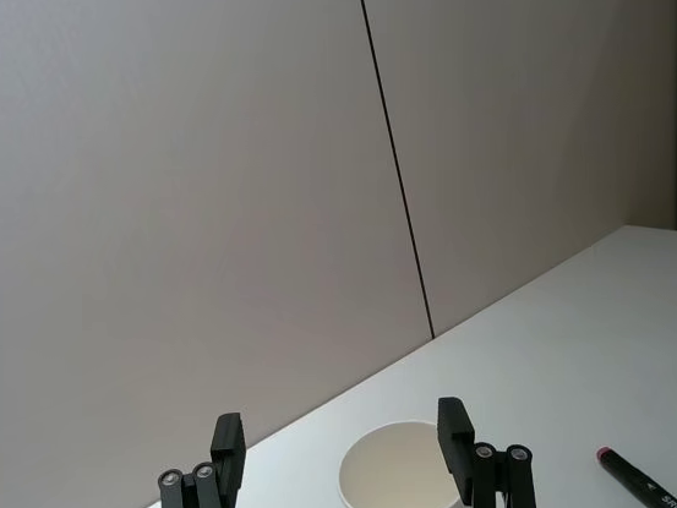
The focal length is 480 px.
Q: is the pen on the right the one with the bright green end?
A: No, the end of that dark pen is red or pinkish, not green.
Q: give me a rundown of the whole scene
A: The camera looks across a white tabletop at a plain grey-beige wall or panel split by a thin dark line. A round, pale container sits near the bottom between the black gripper fingers, and a black marker lies at the lower right. The rest of the table in view is clear.
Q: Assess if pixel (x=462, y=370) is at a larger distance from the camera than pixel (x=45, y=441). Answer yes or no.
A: yes
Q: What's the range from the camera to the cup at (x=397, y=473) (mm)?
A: about 342 mm
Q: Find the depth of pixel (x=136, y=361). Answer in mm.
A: about 505 mm
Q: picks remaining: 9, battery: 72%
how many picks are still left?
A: There are 9 picks remaining.
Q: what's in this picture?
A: A white surface against a plain greyish wall with a dark seam, with a round pale container, a black marker with a reddish end, and two black gripper fingers at the bottom.
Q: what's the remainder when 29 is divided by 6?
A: It's 5
